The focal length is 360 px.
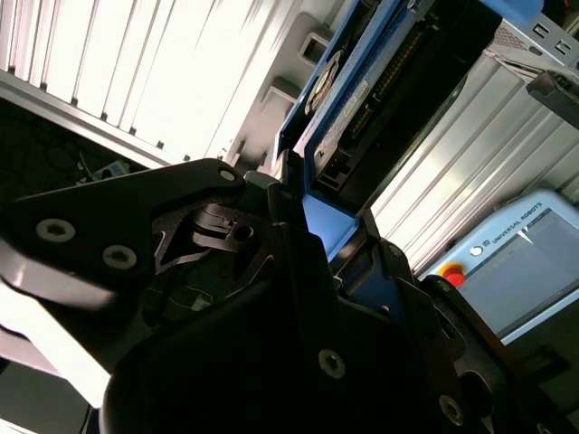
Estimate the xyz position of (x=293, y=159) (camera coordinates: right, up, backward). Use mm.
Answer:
(2, 24, -155)

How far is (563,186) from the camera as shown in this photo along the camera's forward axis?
0.499 metres

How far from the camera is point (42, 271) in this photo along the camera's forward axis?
63mm

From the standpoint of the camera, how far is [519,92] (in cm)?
43.5

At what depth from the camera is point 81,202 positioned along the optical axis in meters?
0.076

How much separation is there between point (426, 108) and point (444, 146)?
393 millimetres

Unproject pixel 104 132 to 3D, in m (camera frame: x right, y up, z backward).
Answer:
(-0.249, 0.113, -0.482)

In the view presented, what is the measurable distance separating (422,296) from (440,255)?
19.89 inches

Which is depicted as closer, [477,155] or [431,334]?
[431,334]

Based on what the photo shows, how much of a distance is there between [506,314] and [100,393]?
668mm

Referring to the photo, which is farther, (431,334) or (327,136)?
(327,136)

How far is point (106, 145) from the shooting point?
487 millimetres

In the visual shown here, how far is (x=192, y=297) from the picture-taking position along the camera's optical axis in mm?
1698

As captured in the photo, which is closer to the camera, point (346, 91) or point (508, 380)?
point (508, 380)

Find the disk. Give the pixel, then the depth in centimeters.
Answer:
(407, 63), 11.7 centimeters

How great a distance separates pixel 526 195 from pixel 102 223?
1.770ft

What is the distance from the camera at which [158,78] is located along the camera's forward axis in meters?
0.439

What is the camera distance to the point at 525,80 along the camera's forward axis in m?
0.421
